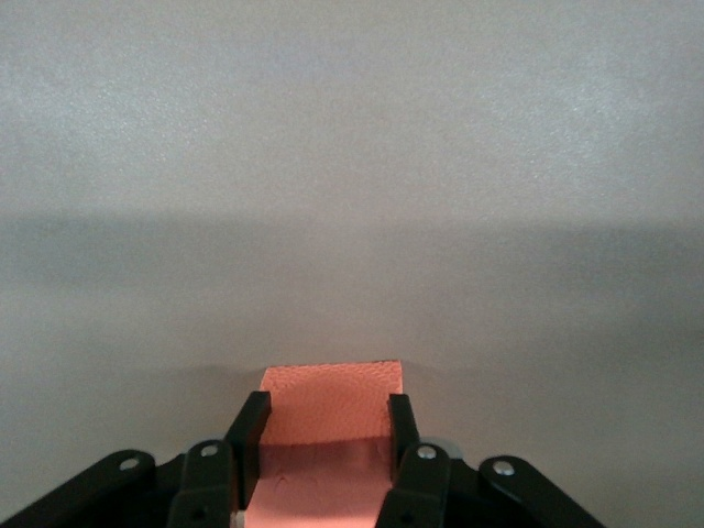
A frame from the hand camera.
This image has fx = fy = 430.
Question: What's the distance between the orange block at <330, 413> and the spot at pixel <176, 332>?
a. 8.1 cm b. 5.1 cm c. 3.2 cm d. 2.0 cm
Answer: a

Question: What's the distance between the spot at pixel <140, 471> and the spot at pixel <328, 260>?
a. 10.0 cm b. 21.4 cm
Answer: a

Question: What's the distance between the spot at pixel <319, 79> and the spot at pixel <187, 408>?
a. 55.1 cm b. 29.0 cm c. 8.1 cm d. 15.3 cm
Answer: d

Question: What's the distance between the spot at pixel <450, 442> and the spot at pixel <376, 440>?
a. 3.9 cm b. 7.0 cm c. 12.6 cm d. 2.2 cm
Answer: b

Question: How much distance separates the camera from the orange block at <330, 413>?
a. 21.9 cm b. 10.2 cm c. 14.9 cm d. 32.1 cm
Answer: c

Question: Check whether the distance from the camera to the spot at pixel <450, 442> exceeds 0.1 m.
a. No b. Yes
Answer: b

